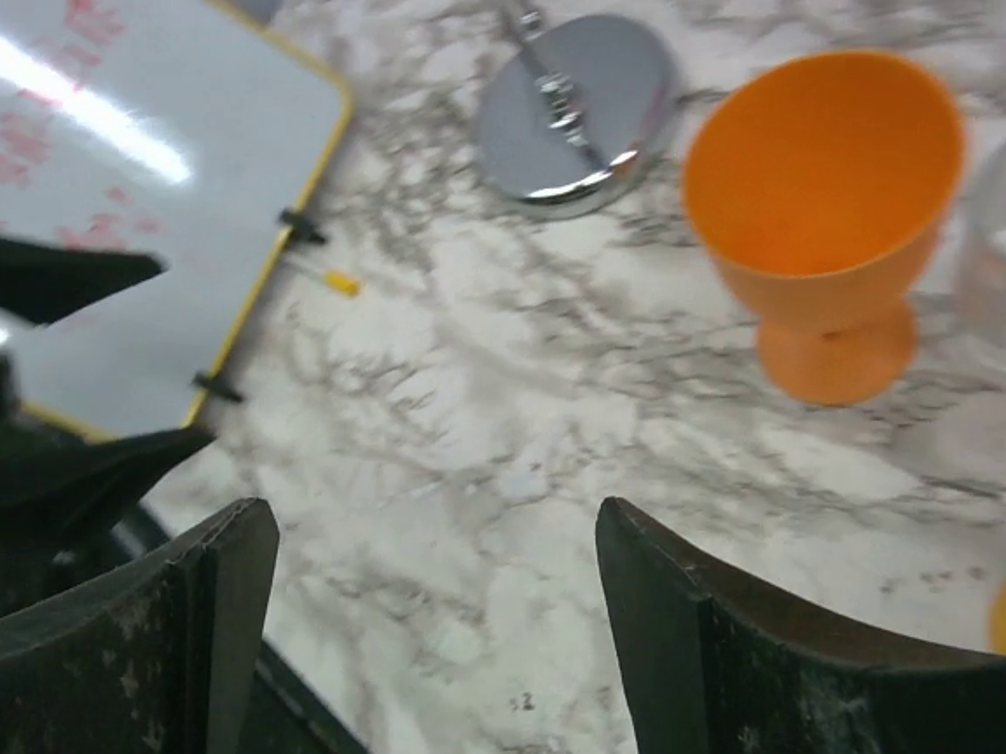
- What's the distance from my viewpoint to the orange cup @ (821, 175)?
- Its depth is about 266 mm.
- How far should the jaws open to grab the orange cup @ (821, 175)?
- I'd put it at 81 mm.
